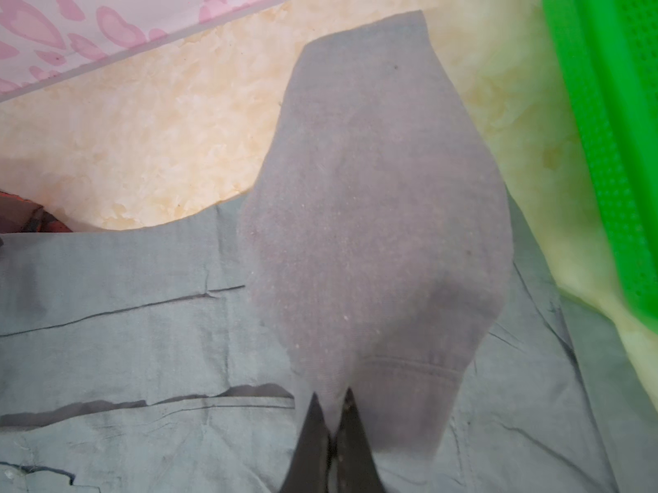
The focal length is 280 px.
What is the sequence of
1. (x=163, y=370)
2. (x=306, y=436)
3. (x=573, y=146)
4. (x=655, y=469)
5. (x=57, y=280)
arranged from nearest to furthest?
(x=306, y=436)
(x=655, y=469)
(x=573, y=146)
(x=163, y=370)
(x=57, y=280)

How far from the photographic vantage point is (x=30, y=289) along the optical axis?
0.38 meters

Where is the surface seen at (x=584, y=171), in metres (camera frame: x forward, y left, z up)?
(0.225, -0.209, 0.057)

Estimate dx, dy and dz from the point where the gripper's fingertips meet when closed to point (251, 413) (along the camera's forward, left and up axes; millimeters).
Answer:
(169, 73, -99)

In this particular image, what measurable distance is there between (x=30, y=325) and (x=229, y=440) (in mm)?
331

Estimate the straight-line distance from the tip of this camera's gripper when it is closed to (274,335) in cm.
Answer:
18.7

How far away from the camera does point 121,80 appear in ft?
1.34

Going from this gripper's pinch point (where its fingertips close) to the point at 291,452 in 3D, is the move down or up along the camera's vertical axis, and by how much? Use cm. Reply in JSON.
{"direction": "down", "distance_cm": 12.5}

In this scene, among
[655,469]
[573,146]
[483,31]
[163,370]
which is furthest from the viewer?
[163,370]

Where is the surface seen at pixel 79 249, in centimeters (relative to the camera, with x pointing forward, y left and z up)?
(36.9, 33.3, -0.3)

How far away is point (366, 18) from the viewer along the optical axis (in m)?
0.31

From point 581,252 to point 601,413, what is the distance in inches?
4.26

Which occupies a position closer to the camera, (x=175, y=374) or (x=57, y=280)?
(x=175, y=374)

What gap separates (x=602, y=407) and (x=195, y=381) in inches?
13.59

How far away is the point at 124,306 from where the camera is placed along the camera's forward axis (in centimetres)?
33.2

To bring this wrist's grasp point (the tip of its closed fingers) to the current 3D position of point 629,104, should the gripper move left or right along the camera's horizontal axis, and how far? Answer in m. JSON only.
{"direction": "right", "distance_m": 0.153}

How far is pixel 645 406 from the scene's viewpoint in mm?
184

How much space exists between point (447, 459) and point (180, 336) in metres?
0.28

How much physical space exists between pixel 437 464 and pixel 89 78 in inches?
25.45

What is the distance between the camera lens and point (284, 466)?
24.9 centimetres

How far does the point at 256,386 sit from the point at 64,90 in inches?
21.01

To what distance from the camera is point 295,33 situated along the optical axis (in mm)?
334

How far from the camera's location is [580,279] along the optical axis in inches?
8.38

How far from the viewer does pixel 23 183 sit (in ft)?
1.41

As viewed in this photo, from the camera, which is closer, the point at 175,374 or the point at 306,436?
the point at 306,436

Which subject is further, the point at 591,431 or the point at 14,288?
the point at 14,288

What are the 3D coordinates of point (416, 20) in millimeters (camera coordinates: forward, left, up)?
(270, -85, 207)
